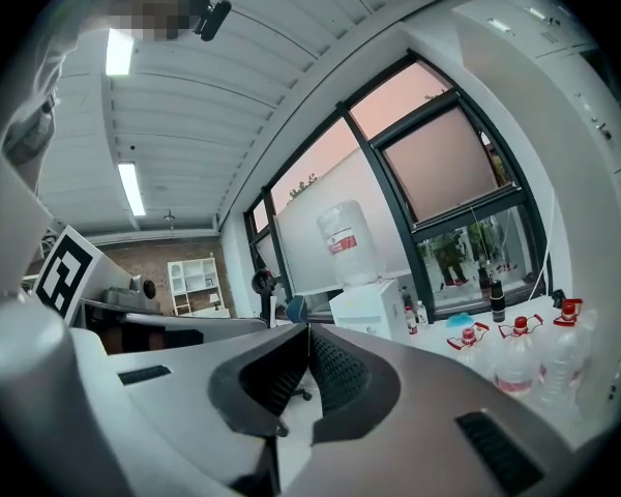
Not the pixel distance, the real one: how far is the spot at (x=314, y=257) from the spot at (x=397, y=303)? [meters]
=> 1.231 m
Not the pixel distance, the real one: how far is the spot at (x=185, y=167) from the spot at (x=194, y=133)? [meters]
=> 0.600 m
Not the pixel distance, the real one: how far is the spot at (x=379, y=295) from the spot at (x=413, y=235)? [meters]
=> 0.675 m
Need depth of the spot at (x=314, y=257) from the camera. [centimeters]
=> 187.1 cm
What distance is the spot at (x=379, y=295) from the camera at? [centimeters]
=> 61.5 cm
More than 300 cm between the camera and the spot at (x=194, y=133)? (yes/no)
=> no
